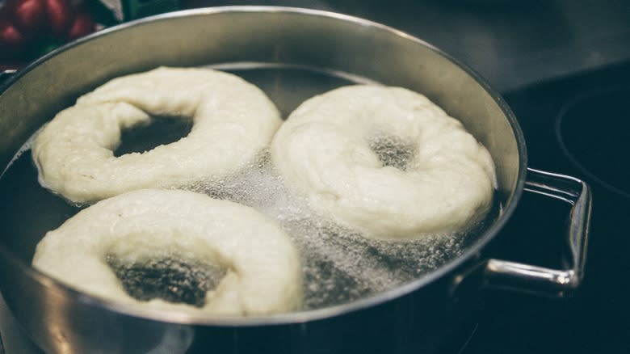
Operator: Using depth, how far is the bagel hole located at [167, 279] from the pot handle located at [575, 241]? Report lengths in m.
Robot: I get 0.184 m.
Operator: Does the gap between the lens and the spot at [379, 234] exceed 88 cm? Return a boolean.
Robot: false
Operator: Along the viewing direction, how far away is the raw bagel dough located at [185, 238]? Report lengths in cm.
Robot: The raw bagel dough located at [185, 238] sits about 40.1 cm away.
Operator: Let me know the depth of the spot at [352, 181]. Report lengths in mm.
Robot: Looks like 426 mm.
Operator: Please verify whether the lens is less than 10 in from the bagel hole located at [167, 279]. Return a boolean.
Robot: false
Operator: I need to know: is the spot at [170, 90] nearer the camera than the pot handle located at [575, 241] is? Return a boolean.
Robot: false
